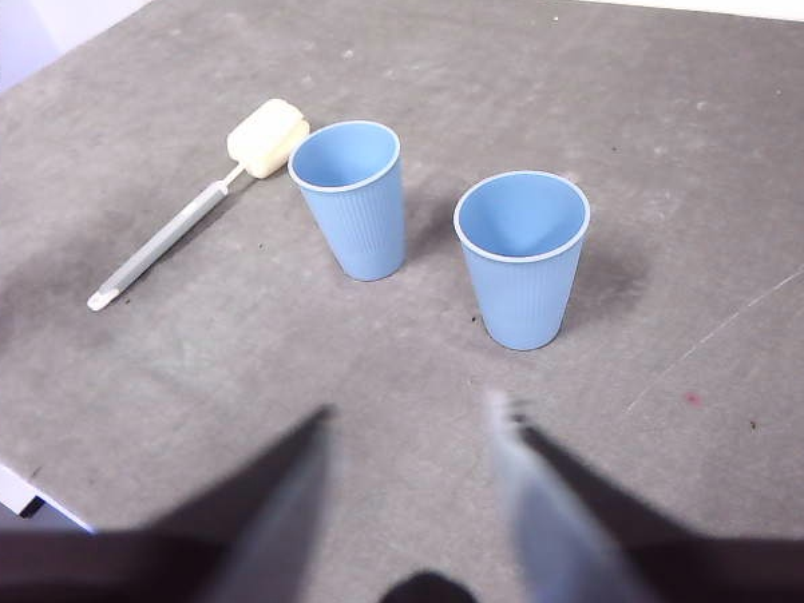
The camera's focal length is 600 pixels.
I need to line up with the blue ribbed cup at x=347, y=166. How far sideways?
2.2 in to the left

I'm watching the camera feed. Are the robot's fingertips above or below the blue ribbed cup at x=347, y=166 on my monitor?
below

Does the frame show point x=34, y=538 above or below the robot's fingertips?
below

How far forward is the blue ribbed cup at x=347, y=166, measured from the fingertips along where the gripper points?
14.6 in

